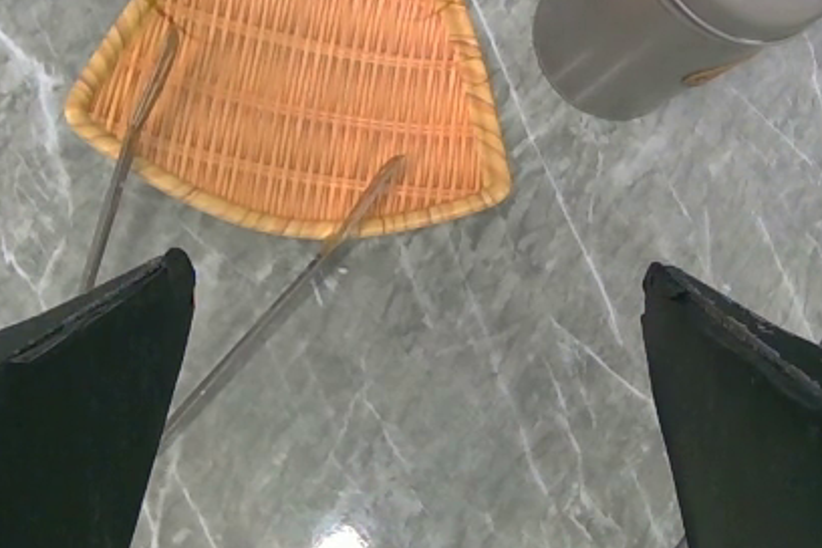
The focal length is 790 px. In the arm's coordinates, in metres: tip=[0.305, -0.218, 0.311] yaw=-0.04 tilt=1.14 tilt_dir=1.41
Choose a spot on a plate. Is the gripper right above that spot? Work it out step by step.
Plate: at (311, 39)
Where the gripper would land: (296, 344)
Offset right in the image ≈ -0.004 m
Offset up in the image ≈ 0.172 m
Image right, in the arm's axes = (cos(yaw), sin(yaw)) = (cos(-0.04), sin(-0.04)) = (0.999, -0.040)
Image up, in the arm's axes = (-sin(yaw), cos(yaw)) = (0.040, 0.999)
Move = offset right × image right + offset up × image up = -0.004 × (0.999, -0.040) + 0.172 × (0.040, 0.999) = (0.003, 0.172) m
Target = tip + move = (0.305, -0.218) + (0.003, 0.172) = (0.308, -0.046) m
Distance to move = √(0.003² + 0.172²) = 0.172 m
Lined up (within 0.02 m)? 0.172 ≥ 0.02, so no
